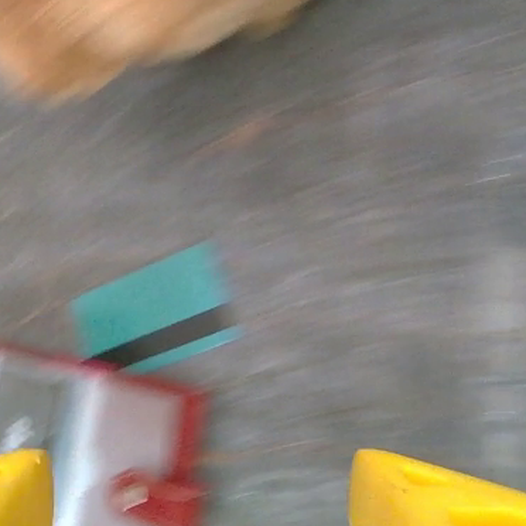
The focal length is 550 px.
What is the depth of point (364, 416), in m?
0.247
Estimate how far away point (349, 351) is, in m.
0.254
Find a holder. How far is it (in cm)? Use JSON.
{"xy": [81, 485], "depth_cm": 28.0}
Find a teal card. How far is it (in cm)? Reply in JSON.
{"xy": [159, 308], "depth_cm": 29.4}
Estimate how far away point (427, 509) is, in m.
0.069
